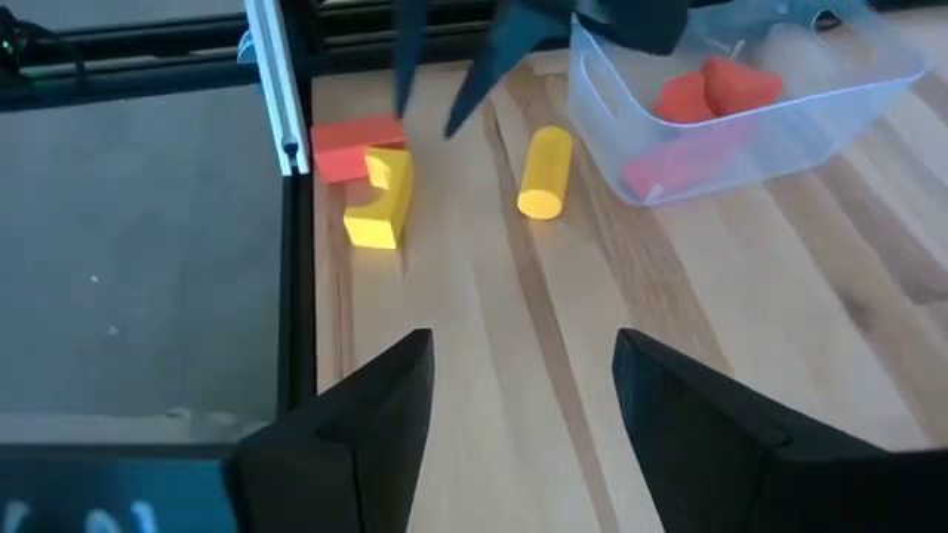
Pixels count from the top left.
| the yellow arch block at pixel (381, 200) distance (gripper tips) (inches) | 8.5 |
| hand-frame displacement to the red block at pixel (356, 141) (inches) | 3.7 left; 0.9 up; 9.2 forward |
| the yellow cylinder at pixel (544, 171) forward separation from the gripper tips along the gripper's axis (inches) | 8.8 |
| the yellow cylinder at pixel (544, 171) left-right relation to gripper | right |
